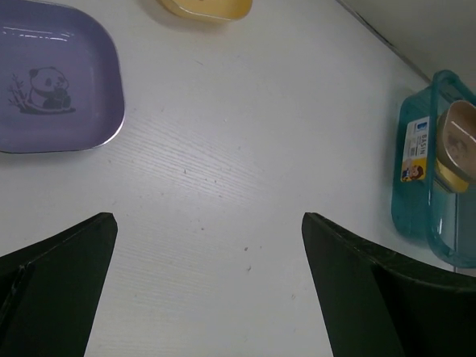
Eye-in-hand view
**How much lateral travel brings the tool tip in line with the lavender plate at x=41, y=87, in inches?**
Best guess: 7 in left.

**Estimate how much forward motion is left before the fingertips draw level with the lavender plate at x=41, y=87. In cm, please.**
19 cm more.

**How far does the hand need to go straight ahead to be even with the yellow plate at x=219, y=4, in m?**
It's 0.38 m.

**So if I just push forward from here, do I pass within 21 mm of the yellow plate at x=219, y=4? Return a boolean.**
False

